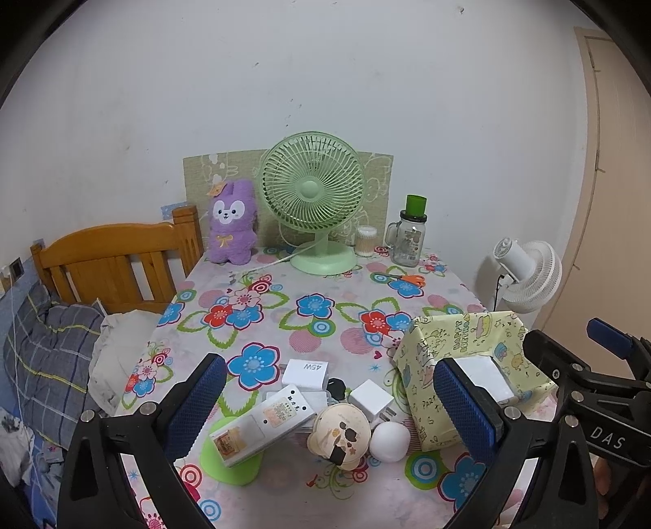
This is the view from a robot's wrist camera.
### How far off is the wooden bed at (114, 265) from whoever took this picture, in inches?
about 24.7 in

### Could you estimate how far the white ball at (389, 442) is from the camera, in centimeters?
about 23.7 cm

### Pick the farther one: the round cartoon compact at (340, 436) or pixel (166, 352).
pixel (166, 352)

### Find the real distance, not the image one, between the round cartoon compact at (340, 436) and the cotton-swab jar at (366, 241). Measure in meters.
about 0.522 m

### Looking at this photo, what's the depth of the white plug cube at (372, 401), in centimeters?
about 28.3 cm

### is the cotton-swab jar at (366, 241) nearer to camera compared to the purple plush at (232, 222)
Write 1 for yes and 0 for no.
0

